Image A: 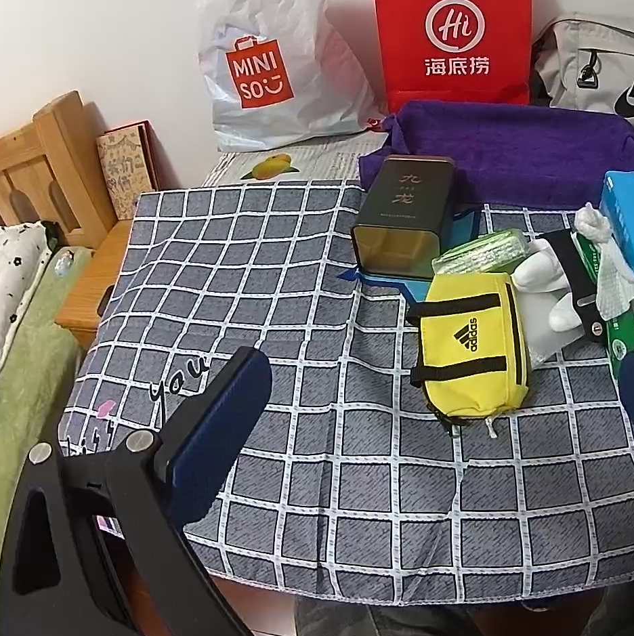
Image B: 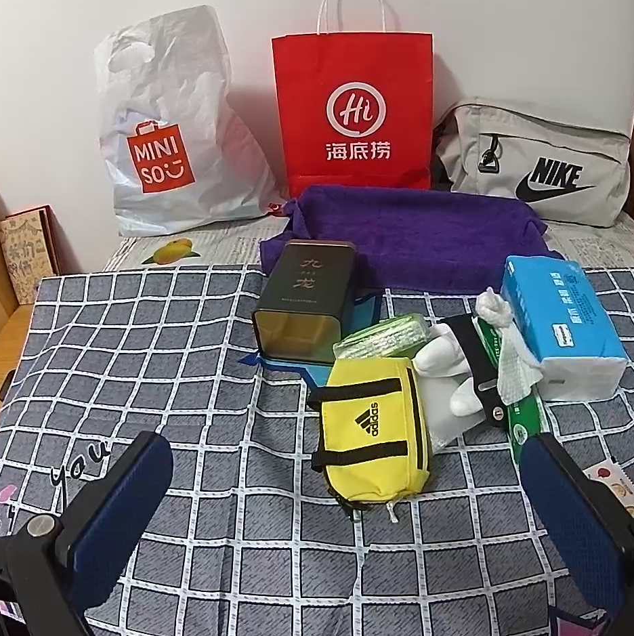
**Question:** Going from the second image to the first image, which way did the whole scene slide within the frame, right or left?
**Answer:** right

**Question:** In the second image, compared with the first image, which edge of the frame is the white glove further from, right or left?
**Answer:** right

